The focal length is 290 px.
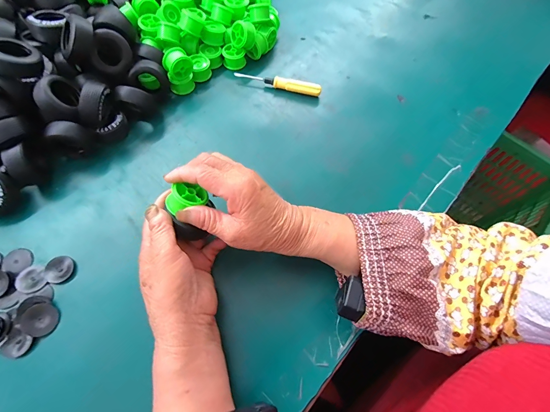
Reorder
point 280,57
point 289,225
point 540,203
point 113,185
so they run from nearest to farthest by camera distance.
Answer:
point 289,225 < point 113,185 < point 280,57 < point 540,203

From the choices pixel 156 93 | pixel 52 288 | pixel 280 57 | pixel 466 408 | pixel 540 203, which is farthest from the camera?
pixel 540 203

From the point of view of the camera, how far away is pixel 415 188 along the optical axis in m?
0.364

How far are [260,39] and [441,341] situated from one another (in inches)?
16.88

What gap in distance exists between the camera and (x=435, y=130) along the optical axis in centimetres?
40.7

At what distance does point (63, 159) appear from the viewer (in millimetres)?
361

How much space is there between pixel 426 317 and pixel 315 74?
0.360 meters

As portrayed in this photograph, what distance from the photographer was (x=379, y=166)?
0.374 meters

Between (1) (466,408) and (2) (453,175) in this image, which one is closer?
(1) (466,408)

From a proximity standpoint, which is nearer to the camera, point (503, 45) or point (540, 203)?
point (503, 45)

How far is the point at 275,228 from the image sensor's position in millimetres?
253

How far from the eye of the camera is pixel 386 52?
1.560 ft

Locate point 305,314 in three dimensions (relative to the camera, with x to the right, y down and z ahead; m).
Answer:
(0.035, 0.126, 0.342)

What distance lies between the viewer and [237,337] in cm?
30.0

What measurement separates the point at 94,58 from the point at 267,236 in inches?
11.85

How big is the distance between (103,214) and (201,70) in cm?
23.6

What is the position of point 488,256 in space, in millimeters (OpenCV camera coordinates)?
(174, 42, 240)

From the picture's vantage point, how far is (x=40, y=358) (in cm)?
26.8

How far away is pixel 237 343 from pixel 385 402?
175 millimetres

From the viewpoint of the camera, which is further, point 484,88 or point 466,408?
point 484,88

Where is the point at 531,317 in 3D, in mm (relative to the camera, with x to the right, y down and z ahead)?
(183, 79, 209)

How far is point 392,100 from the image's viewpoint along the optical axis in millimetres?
432

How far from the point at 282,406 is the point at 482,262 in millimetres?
221
